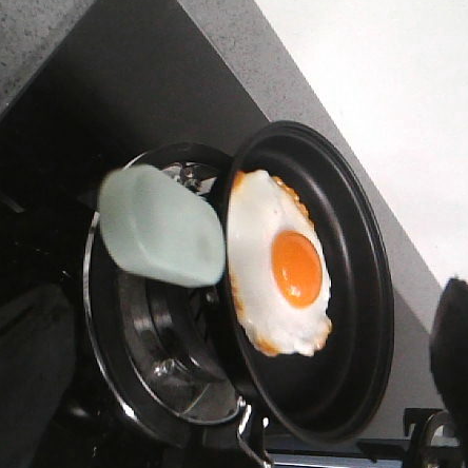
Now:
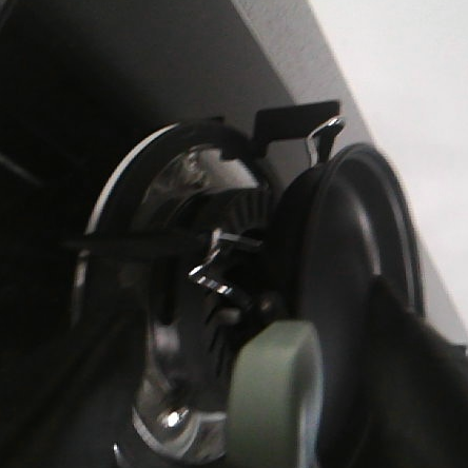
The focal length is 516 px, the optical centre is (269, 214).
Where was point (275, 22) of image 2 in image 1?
[275, 95]
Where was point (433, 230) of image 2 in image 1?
hidden
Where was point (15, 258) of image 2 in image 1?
[46, 217]
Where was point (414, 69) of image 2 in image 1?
[406, 133]
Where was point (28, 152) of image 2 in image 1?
[62, 148]
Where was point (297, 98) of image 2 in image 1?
hidden
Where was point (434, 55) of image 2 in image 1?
[420, 118]
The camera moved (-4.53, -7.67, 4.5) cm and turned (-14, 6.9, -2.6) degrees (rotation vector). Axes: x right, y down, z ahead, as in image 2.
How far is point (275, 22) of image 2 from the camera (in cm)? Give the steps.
In image 1: (275, 95)
Lens distortion: small
Corrected for the turn = (275, 95) rotated by (14, -6.9, 2.6) degrees = (219, -51)
Disparity in y = -51 - 22 = -73 px
Pixels from centre = -51 - 214 = -265 px
Depth = (focal length * move down - pixels from centre * move ahead) / disparity = (516 * (-7.67) - (-265) * 4.5) / (-73) = (-3957.72 - (-1192.5)) / (-73) = -2765.22 / (-73) = 37.9 cm
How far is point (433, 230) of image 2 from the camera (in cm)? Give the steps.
In image 1: hidden, so can't triangulate
Estimated depth ~ 73.7 cm
